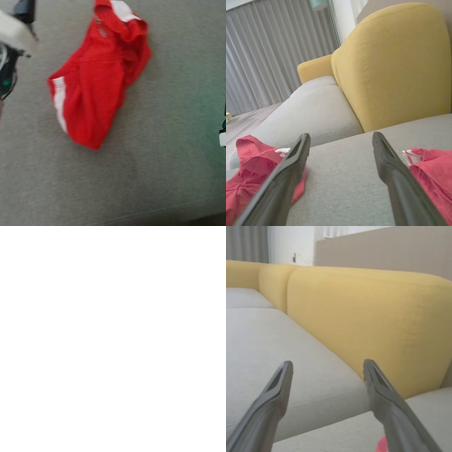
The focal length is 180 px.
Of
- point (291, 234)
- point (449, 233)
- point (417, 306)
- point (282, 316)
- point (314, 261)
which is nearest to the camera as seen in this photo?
point (417, 306)

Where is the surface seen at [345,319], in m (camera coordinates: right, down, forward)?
(0.023, -0.079, 0.738)

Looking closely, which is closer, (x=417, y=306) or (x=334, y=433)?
(x=334, y=433)

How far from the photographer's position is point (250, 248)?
2953 mm

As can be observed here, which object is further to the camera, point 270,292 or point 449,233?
point 270,292

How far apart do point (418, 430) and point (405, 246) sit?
3.141 ft

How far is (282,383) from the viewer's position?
85 millimetres

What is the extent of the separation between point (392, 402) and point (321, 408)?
43.5 cm

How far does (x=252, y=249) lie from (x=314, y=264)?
6.511 ft

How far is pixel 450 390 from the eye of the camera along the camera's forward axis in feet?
1.902

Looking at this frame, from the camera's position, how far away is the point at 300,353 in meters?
0.656

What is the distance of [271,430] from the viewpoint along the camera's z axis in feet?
0.220

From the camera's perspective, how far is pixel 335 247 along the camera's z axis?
53.03 inches

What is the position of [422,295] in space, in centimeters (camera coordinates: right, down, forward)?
(22.7, -11.8, 51.1)

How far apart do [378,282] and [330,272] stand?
357 millimetres

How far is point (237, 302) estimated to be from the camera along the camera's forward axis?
1376 mm

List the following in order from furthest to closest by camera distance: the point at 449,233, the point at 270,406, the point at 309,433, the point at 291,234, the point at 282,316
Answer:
the point at 291,234 → the point at 282,316 → the point at 449,233 → the point at 309,433 → the point at 270,406

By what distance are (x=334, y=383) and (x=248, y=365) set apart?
0.267 m

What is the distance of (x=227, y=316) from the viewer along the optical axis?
0.982 m

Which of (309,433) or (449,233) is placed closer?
(309,433)

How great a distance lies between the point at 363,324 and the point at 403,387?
246 mm

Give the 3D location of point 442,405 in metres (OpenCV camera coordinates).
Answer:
(0.271, 0.173, 0.472)

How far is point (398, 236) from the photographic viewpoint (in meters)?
0.887
